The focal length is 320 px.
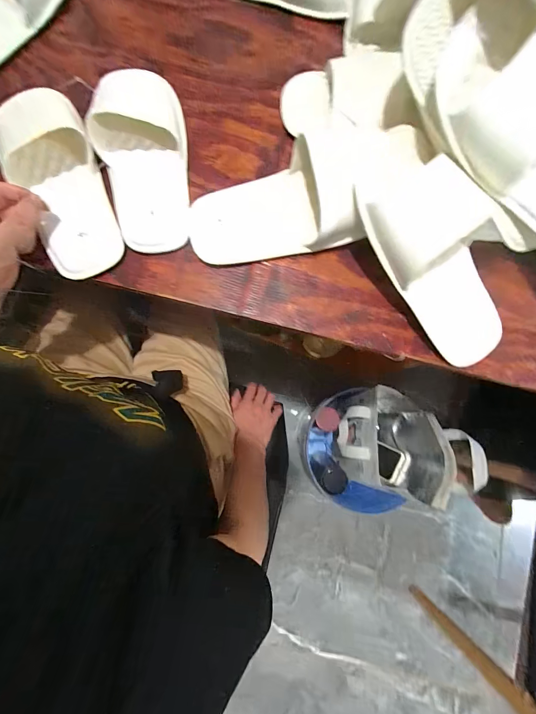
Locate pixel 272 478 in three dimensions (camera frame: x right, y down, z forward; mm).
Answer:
(9, 255, 663)

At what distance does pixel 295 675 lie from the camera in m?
0.885

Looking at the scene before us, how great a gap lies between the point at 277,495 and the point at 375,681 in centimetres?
72.2

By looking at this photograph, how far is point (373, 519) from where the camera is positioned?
0.978 meters

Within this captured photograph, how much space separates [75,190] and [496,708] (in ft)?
5.040

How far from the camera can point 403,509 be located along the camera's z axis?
969 mm

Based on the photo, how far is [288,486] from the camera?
3.171 ft

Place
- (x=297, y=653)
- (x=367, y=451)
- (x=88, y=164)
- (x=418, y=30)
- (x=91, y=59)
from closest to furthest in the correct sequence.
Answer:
(x=418, y=30)
(x=88, y=164)
(x=91, y=59)
(x=367, y=451)
(x=297, y=653)

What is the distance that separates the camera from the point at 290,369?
1024mm

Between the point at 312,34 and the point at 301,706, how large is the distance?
147.2cm

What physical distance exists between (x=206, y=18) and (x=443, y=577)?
135.2cm

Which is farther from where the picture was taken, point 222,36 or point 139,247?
point 222,36

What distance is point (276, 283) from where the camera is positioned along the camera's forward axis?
14.41 inches

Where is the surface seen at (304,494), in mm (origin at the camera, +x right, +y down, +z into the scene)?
(110, 414, 951)

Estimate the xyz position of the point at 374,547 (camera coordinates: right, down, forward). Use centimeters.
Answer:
(32.1, 57.3, 95.1)

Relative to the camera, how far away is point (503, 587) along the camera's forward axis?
3.083 ft

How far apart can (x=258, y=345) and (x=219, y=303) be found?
0.659 metres

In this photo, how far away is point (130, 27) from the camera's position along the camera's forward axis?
1.380ft

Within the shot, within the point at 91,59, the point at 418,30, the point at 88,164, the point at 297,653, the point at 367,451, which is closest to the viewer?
the point at 418,30

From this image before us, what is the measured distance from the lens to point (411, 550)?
952 millimetres

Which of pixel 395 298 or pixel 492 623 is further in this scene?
pixel 492 623

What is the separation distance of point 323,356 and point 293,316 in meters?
0.615

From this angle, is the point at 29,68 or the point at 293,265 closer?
the point at 293,265
